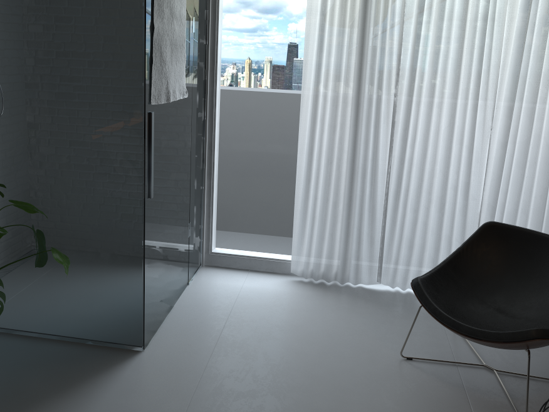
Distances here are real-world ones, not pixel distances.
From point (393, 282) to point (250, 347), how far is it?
1262mm

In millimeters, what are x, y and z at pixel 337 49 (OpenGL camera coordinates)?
(406, 1008, -3512)

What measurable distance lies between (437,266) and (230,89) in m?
1.79

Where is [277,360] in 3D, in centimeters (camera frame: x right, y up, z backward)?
(2, -81, -299)

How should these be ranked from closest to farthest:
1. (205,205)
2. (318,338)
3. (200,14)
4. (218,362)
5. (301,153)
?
(218,362), (318,338), (200,14), (301,153), (205,205)

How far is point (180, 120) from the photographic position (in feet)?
10.7

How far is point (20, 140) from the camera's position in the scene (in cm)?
277

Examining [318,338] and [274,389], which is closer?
[274,389]

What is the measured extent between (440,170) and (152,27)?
2088 millimetres

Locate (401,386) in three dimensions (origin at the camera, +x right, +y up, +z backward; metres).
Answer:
(0.63, -0.89, -2.85)

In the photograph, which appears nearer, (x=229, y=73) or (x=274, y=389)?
(x=274, y=389)

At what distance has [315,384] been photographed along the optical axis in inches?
111

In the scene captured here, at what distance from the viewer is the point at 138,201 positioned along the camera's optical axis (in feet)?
9.09

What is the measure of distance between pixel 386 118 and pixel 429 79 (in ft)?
1.17

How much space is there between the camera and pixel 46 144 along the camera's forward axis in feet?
9.04

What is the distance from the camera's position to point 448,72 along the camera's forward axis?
351cm

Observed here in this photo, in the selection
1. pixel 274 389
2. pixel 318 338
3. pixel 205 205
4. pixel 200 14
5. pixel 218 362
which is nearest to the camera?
pixel 274 389

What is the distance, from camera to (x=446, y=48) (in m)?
3.43

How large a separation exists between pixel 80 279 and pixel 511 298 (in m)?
2.30

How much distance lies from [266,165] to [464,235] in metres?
1.41

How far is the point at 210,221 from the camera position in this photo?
4046 mm

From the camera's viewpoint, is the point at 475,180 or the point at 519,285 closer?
the point at 519,285

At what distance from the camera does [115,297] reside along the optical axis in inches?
116
